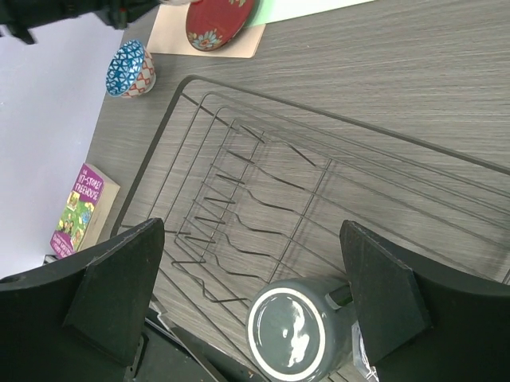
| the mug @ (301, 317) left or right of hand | right |
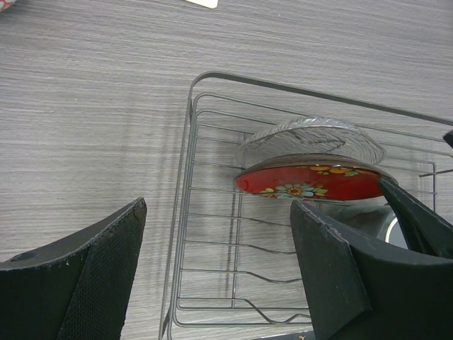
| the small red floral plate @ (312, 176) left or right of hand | right |
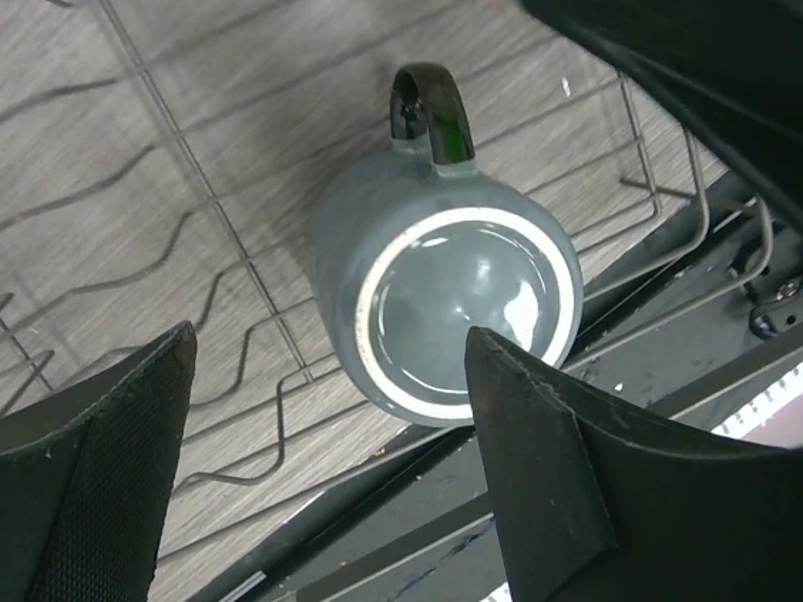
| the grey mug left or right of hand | right |
